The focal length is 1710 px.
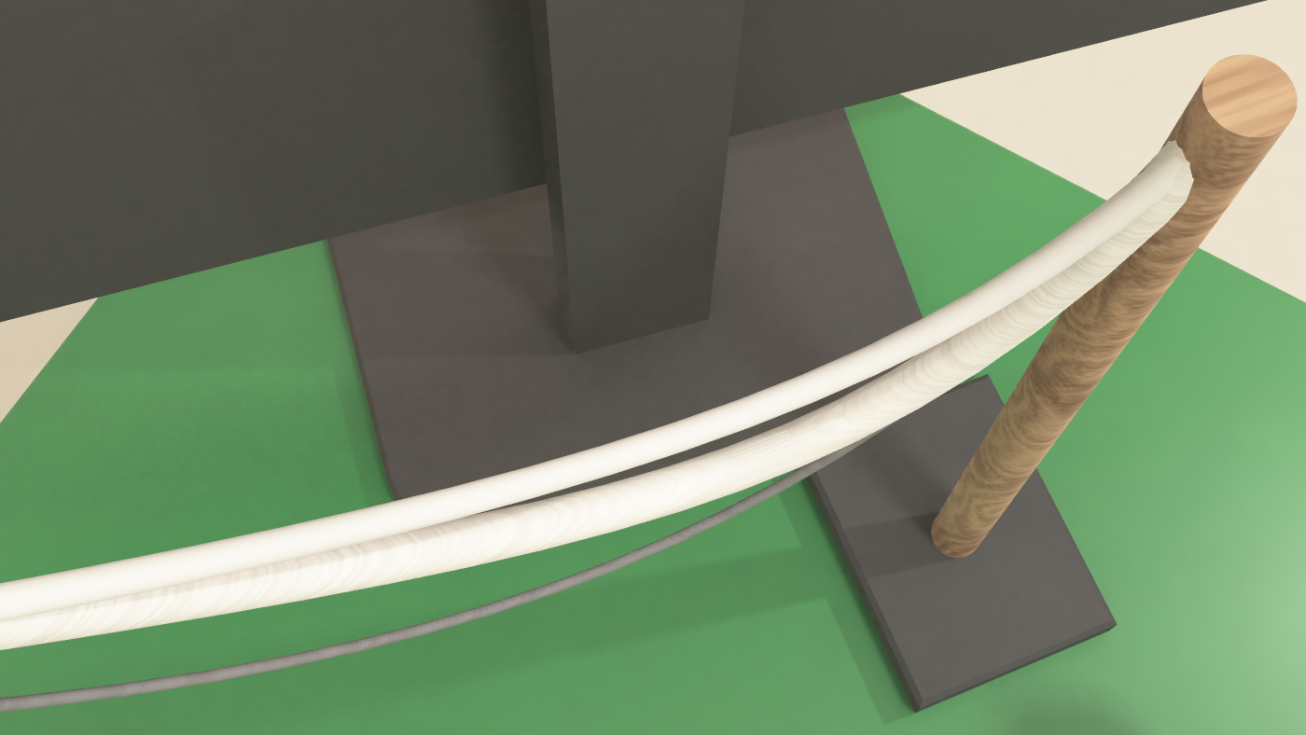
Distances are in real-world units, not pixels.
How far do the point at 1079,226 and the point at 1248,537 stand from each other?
32.8cm

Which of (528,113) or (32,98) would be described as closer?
(32,98)

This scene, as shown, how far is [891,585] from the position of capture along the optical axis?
63.3 cm

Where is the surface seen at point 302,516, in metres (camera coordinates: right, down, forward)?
(-0.134, 0.057, 0.655)

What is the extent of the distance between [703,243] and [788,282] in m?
0.084

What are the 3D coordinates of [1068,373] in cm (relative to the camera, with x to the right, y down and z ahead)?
(11.2, 0.2, 45.9)

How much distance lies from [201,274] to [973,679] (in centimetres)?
34.3

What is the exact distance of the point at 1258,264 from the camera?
1.689 metres

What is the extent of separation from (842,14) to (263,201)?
0.634 feet

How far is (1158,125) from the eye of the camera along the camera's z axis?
174.3 cm

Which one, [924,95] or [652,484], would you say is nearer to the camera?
[652,484]

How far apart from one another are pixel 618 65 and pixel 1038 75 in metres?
1.366

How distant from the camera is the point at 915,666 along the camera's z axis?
0.622m

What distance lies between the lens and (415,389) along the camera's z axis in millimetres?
664

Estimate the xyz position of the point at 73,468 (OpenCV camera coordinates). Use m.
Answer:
(-0.224, 0.039, 0.661)

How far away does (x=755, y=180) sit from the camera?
2.290ft

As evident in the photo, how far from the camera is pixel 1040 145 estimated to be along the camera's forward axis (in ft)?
5.685

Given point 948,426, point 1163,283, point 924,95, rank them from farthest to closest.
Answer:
point 924,95 → point 948,426 → point 1163,283

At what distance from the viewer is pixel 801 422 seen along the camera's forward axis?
433 millimetres

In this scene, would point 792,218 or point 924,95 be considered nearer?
point 792,218

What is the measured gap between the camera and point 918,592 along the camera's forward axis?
632mm

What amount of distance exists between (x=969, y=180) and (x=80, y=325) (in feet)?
1.203

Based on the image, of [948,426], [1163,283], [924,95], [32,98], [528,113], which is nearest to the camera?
[1163,283]
